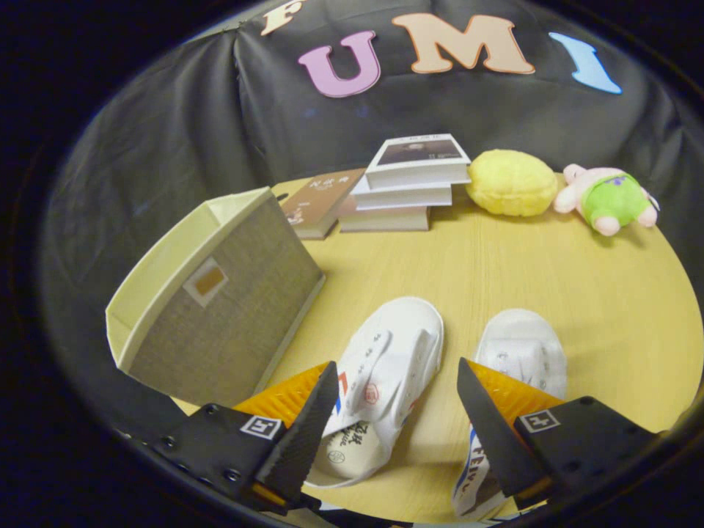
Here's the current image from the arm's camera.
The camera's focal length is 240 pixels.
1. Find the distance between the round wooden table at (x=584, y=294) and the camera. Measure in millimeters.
192 mm
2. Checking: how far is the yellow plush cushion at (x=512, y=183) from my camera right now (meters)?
0.292 m
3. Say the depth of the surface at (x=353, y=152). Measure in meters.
0.784 m
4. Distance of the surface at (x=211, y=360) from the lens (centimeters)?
20.2 cm
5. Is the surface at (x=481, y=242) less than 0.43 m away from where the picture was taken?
yes
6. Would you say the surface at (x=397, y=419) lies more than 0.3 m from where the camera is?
no
